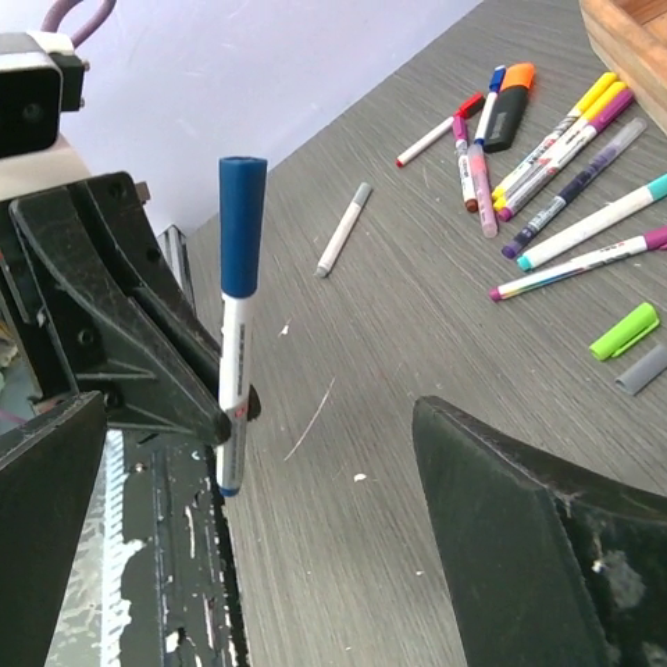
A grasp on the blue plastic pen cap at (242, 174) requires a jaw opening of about 1 cm.
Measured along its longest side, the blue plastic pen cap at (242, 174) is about 4 cm.
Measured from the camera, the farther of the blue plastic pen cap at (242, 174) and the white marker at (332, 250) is the white marker.
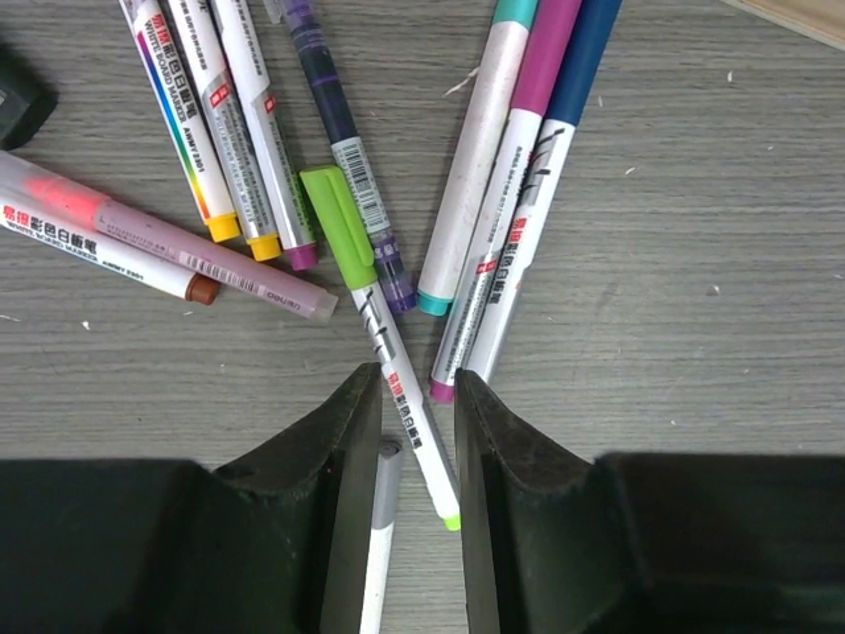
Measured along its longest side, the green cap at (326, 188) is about 4 cm.
